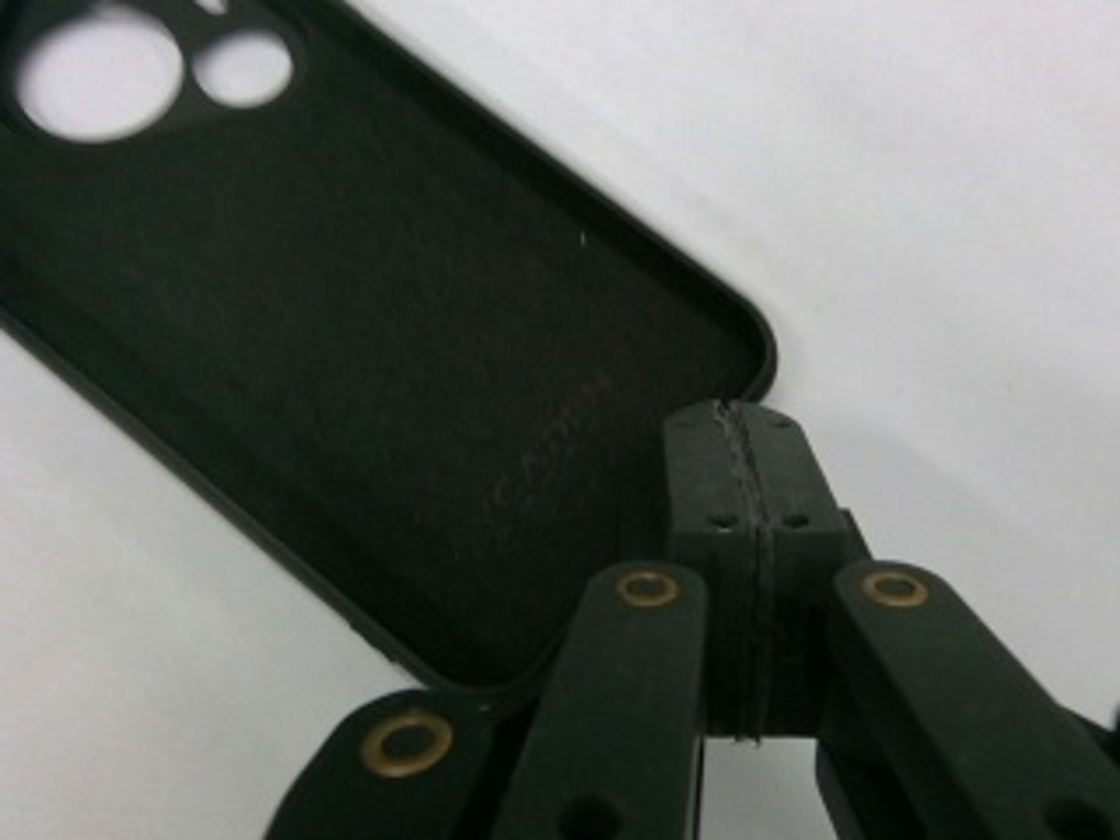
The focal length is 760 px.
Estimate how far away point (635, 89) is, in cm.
14.9
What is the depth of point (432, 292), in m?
0.133
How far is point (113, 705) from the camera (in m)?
0.111
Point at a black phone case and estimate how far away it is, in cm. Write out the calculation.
Pixel: (376, 323)
Endpoints: (145, 436), (438, 79)
Apparent span = √((438 − 145)² + (436 − 79)²) = 462 px
Actual span ≈ 8.2 cm
Distance from the camera = focal length × actual span / apparent span = 760 × 8.2 / 462 = 13.5 cm
